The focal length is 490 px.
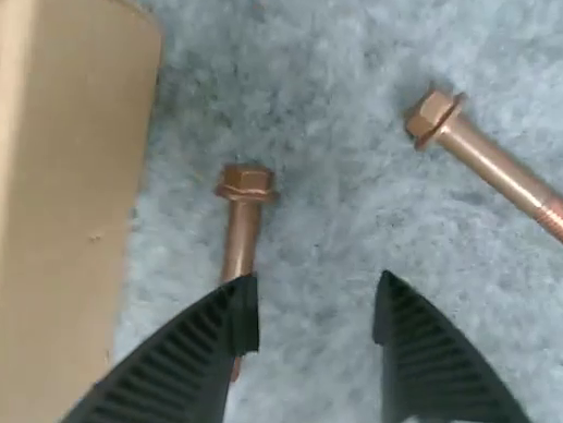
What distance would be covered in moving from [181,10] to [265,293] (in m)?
0.092

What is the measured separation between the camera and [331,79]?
0.486 feet

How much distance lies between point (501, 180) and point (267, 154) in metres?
0.067

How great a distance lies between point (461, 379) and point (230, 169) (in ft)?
0.283

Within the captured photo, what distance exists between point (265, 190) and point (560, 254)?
0.087 m

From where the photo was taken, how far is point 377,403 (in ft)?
0.523

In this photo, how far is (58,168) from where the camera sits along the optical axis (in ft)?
0.389

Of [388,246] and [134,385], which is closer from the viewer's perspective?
[134,385]

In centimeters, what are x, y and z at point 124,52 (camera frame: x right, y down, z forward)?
(-4.2, -4.2, 13.2)

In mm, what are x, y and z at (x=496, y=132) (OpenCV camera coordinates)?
(61, -22, 141)

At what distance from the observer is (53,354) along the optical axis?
5.38 inches

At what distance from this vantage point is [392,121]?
14.7 cm

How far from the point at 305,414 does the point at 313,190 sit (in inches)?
2.89

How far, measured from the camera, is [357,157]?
0.493ft

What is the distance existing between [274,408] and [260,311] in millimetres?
33

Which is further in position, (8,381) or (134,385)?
(8,381)

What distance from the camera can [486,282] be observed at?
5.88 inches

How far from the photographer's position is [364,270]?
155mm

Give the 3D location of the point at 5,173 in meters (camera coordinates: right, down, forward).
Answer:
(-0.057, -0.008, 0.103)

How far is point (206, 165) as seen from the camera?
0.516 feet

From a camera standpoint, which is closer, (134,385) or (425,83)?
(134,385)
